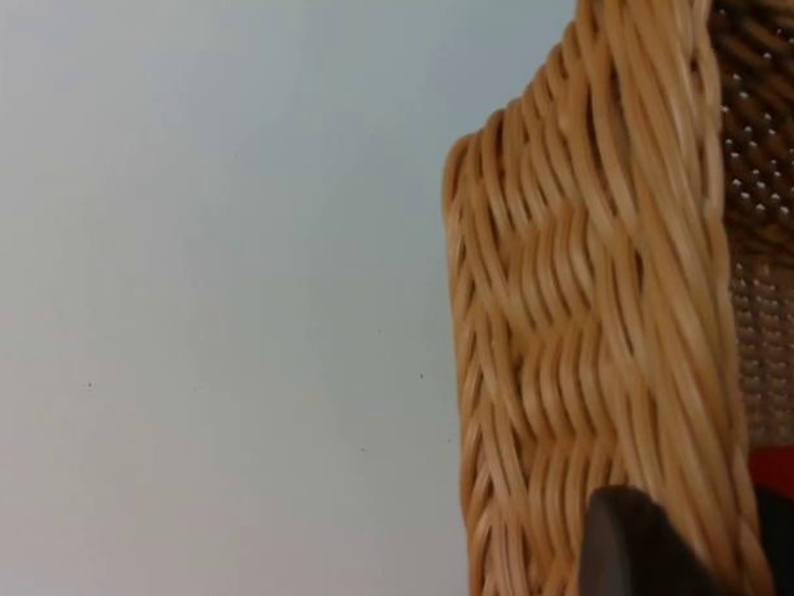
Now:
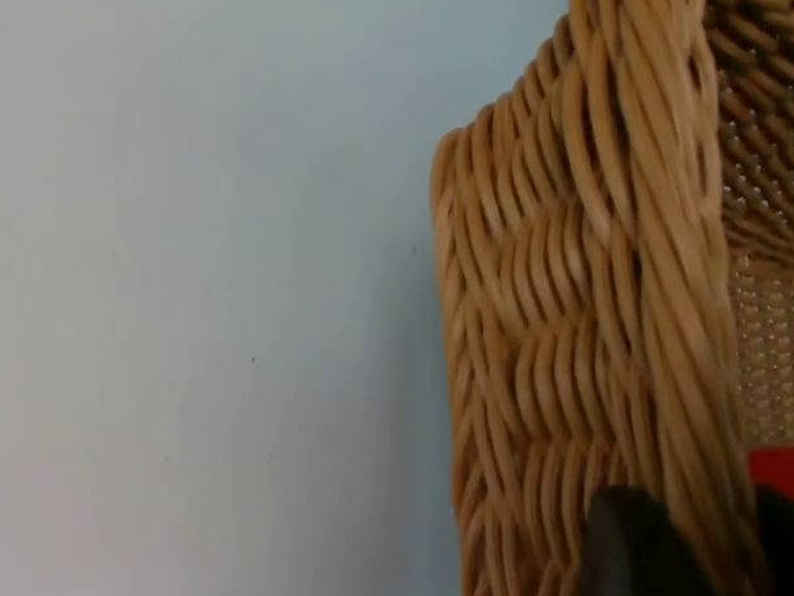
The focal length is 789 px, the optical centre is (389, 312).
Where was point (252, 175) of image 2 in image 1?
[398, 245]
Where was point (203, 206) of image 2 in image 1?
[363, 275]
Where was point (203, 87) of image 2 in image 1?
[354, 189]
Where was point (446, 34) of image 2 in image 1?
hidden
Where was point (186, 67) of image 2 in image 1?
[340, 178]
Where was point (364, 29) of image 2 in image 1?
[480, 110]
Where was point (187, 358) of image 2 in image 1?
[364, 387]
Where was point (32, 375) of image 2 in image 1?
[259, 408]
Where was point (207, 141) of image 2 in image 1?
[361, 227]
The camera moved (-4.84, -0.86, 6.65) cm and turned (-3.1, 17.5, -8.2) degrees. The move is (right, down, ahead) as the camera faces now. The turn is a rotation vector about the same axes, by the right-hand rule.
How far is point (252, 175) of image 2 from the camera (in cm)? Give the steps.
In image 1: (398, 245)
Lens distortion: small
With the camera's turn undone = (398, 245) rotated by (3.1, -17.5, 8.2) degrees = (164, 182)
Parallax in x = 164 − 252 = -88 px
Pixels from centre = 164 − 389 = -225 px
Depth = (focal length × move right − pixels from centre × move ahead) / parallax = (789 × (-4.84) − (-225) × 6.65) / (-88) = (-3818.76 − (-1496.25)) / (-88) = -2322.51 / (-88) = 26.4 cm
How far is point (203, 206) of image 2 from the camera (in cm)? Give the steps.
In image 1: (363, 275)
Lens distortion: small
With the camera's turn undone = (363, 275) rotated by (3.1, -17.5, 8.2) degrees = (121, 207)
Parallax in x = 121 − 203 = -82 px
Pixels from centre = 121 − 389 = -268 px
Depth = (focal length × move right − pixels from centre × move ahead) / parallax = (789 × (-4.84) − (-268) × 6.65) / (-82) = (-3818.76 − (-1782.2)) / (-82) = -2036.56 / (-82) = 24.8 cm
